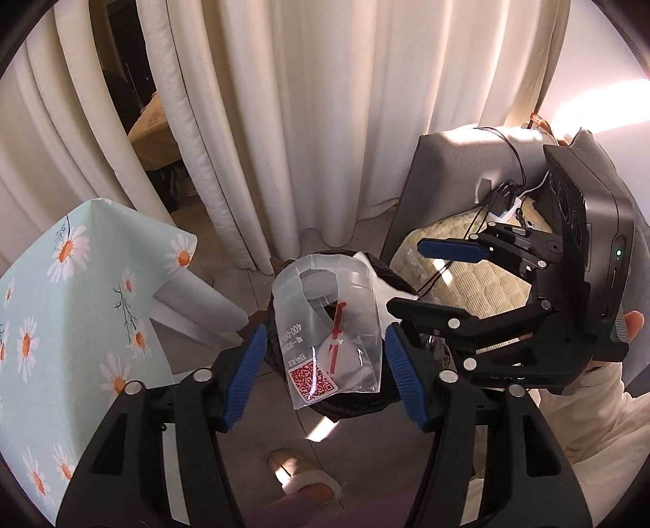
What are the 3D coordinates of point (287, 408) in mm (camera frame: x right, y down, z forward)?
(-115, 455, 696)

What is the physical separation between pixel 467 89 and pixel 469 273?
612mm

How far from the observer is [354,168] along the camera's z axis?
2.311 feet

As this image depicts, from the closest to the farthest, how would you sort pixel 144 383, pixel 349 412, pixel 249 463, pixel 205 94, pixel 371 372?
pixel 371 372
pixel 144 383
pixel 349 412
pixel 205 94
pixel 249 463

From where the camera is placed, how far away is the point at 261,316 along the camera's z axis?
54.5 cm

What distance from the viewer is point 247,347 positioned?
0.094 meters

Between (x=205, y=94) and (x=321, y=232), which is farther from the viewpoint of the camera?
(x=321, y=232)

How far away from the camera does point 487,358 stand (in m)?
0.099

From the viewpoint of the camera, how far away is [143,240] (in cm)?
24.9

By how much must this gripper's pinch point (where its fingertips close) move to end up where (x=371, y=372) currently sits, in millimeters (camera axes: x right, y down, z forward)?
(28, 28, 3)

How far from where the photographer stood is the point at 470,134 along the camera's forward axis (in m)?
0.417

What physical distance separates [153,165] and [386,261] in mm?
1045

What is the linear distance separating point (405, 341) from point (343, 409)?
0.861 feet

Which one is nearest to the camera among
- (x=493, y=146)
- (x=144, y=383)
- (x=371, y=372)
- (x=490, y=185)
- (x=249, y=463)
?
(x=371, y=372)

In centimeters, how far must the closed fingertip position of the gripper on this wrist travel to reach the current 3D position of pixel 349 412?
24.3

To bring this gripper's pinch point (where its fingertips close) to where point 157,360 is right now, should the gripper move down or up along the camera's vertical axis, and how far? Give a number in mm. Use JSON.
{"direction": "down", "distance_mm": 76}

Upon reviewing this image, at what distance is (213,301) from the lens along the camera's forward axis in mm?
428

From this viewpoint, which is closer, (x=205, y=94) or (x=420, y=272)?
(x=205, y=94)

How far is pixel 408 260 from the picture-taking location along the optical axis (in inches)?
23.60

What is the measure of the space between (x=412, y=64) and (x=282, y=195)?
0.526 metres

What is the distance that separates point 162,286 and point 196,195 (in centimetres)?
106.0

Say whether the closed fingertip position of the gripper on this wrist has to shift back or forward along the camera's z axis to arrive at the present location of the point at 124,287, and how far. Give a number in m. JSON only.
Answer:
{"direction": "forward", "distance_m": 0.077}

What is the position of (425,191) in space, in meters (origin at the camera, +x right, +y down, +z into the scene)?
(0.210, -0.152, 0.476)

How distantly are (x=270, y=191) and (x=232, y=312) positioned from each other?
0.345 meters

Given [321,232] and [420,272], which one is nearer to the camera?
[420,272]

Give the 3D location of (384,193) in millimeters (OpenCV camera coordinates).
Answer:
(239, -280, 940)

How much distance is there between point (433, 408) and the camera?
64 millimetres
